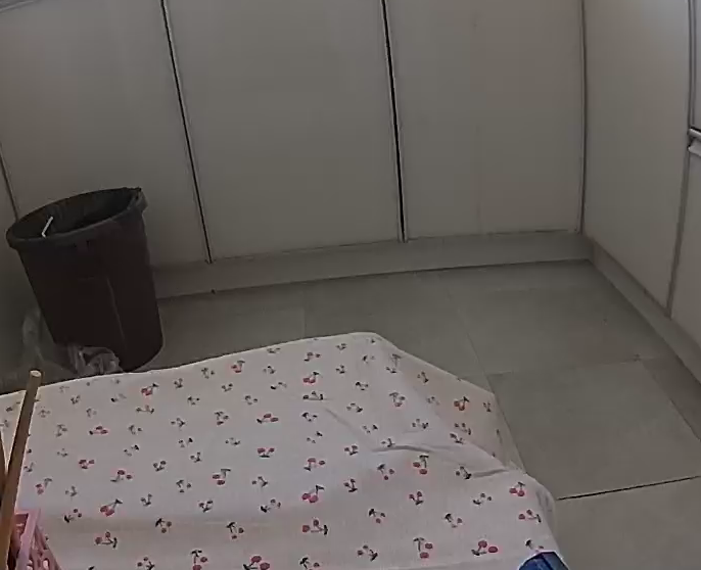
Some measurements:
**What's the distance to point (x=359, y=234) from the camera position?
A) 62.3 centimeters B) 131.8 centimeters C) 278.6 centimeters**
B) 131.8 centimeters

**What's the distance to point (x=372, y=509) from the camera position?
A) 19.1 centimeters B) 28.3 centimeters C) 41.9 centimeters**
C) 41.9 centimeters

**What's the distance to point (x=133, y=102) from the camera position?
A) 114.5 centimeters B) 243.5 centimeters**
A) 114.5 centimeters

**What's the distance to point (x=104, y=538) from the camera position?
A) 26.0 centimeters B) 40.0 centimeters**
B) 40.0 centimeters

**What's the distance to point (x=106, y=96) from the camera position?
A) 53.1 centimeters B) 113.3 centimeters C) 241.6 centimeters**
B) 113.3 centimeters

